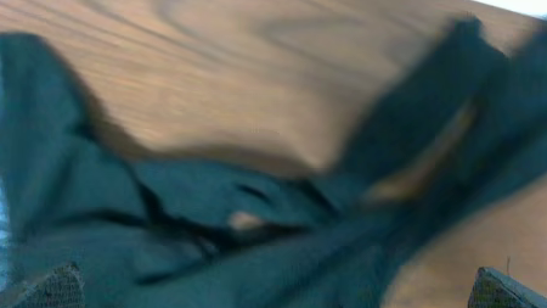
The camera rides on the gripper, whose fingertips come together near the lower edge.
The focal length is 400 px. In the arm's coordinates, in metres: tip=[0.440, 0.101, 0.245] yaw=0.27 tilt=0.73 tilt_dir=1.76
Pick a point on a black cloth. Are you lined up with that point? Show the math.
Black cloth: at (208, 292)
Going straight down, the gripper lands at: (254, 280)
Offset right in the image ≈ -0.036 m
Offset up in the image ≈ -0.010 m
Image right, in the arm's axes = (cos(yaw), sin(yaw)) = (cos(0.27), sin(0.27)) = (0.964, 0.267)
Image up, in the arm's axes = (-sin(yaw), cos(yaw)) = (-0.267, 0.964)
Move = offset right * image right + offset up * image up = -0.036 * (0.964, 0.267) + (-0.010) * (-0.267, 0.964) = (-0.032, -0.019) m
Target = tip + move = (0.440, 0.101) + (-0.032, -0.019) = (0.408, 0.082) m
Length of the move = sqrt((-0.032)^2 + (-0.019)^2) = 0.037 m
Lined up (within 0.02 m)? 0.037 >= 0.02, so no
